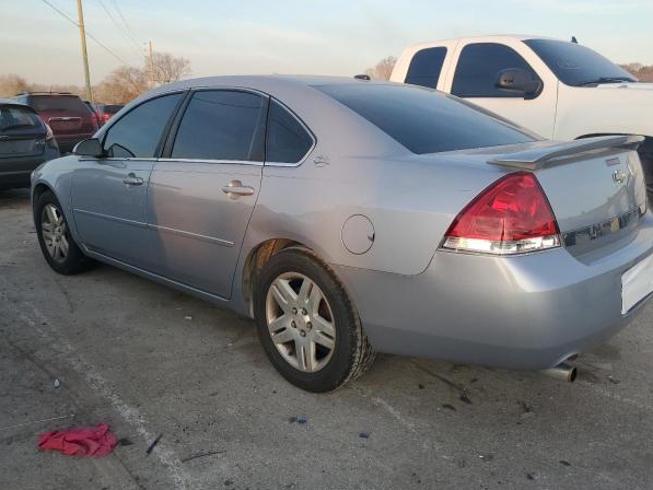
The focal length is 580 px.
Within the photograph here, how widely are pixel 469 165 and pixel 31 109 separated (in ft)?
27.4

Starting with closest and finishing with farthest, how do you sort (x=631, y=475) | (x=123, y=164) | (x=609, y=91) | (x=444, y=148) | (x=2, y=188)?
(x=631, y=475) < (x=444, y=148) < (x=123, y=164) < (x=609, y=91) < (x=2, y=188)

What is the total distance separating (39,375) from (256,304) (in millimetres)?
1238

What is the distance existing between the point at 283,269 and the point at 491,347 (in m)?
1.08

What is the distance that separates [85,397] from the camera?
2.92m

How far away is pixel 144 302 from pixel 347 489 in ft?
8.50

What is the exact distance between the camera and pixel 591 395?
2910 millimetres

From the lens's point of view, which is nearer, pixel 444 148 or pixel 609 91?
pixel 444 148

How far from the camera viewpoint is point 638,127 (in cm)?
461

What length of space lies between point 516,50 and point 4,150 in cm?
687

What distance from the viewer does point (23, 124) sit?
28.1ft

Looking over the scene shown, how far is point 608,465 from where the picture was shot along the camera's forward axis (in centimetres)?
235

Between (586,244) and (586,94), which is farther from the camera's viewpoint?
(586,94)

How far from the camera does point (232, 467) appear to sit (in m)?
2.37

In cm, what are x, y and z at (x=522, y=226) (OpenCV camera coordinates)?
(74, -7, 221)

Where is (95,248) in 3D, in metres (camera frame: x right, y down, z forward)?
(-1.76, 0.03, 4.47)

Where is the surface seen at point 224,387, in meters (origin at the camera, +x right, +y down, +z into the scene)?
(-0.53, 0.74, 3.04)

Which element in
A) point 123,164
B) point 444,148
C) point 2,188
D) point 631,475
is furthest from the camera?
point 2,188

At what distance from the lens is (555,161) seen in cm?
236

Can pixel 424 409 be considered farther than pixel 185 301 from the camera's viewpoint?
No

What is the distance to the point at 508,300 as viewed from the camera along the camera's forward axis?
218 centimetres

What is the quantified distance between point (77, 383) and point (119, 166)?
63.6 inches

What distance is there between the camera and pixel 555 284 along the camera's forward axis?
2183 millimetres
